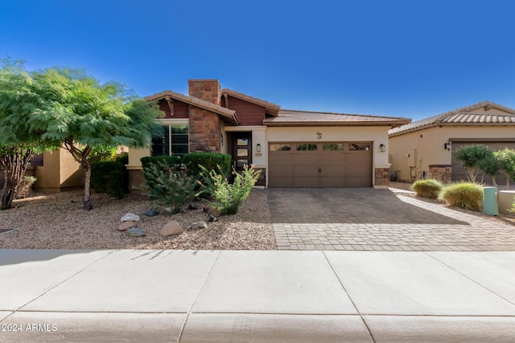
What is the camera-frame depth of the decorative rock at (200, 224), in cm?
541.4
